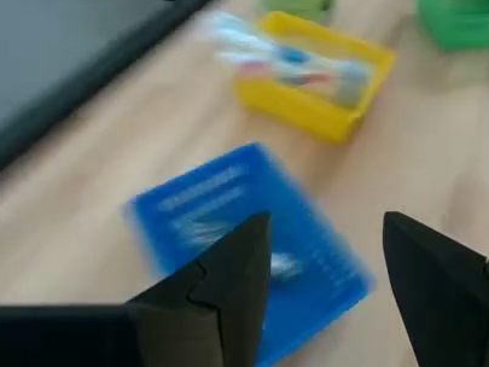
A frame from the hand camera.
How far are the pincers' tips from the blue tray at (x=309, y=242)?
roughly 18.3 cm
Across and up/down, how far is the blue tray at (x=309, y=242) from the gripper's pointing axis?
0.1 cm right, then 9.7 cm down
